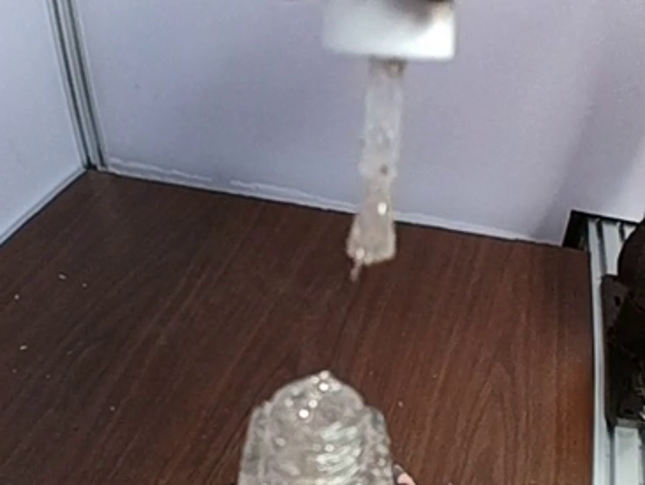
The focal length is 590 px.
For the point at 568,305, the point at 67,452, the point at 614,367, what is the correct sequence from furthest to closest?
the point at 568,305 → the point at 614,367 → the point at 67,452

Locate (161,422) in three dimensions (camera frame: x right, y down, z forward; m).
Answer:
(-0.137, 0.155, 0.481)

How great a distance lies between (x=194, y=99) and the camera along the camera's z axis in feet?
2.531

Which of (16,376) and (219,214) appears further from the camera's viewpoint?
(219,214)

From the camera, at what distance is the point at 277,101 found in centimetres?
73.3

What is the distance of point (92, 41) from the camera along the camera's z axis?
2.528ft

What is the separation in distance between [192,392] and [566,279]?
0.407m

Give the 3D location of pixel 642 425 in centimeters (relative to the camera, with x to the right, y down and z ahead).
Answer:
(27.6, 16.2, 44.8)

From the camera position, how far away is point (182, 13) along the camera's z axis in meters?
0.703

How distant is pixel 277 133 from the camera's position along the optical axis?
760 millimetres

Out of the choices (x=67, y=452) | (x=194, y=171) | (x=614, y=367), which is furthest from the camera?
(x=194, y=171)

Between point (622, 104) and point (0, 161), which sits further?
point (0, 161)

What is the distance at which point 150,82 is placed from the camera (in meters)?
0.778

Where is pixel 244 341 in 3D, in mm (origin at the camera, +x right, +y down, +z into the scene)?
(-75, 95, 560)

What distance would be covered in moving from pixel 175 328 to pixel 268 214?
216 millimetres

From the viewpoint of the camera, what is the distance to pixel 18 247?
0.689 metres

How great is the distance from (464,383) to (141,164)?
23.00 inches

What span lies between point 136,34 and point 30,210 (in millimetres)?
285

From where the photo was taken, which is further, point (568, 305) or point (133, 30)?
point (133, 30)

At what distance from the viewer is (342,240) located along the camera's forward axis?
26.91 inches

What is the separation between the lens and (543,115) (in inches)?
24.96

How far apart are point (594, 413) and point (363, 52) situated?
49.9 centimetres

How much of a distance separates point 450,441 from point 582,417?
12.2 cm
